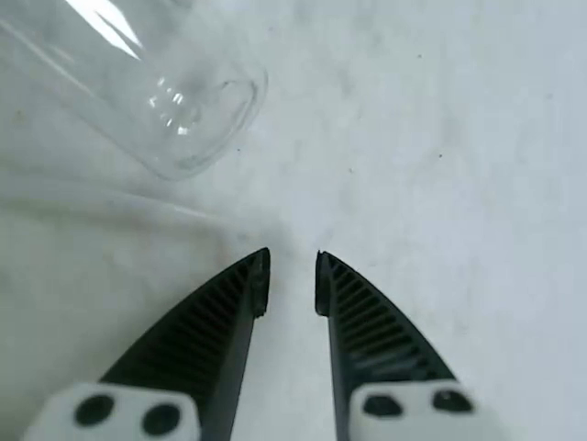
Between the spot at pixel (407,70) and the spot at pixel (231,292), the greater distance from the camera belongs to the spot at pixel (407,70).
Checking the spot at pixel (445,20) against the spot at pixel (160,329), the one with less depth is the spot at pixel (160,329).
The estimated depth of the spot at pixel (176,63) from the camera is 14 centimetres.
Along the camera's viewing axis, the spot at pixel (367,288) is 11 centimetres out.
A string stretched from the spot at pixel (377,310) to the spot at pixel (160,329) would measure 5 centimetres.
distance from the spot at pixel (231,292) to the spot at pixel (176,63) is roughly 8 centimetres
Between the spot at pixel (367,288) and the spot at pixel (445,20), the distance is 14 centimetres.
